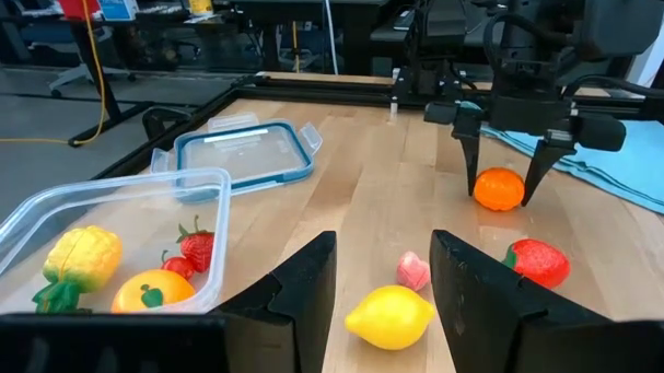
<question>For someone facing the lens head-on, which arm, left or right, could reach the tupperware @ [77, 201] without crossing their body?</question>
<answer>right</answer>
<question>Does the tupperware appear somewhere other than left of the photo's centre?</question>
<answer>no</answer>
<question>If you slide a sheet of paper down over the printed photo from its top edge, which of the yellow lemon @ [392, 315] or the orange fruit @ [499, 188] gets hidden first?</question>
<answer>the orange fruit</answer>
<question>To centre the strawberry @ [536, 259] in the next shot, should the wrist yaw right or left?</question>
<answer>right</answer>
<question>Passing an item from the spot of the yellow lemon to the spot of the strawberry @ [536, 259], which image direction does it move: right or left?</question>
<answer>right</answer>
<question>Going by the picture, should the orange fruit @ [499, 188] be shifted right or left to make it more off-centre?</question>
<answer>right</answer>
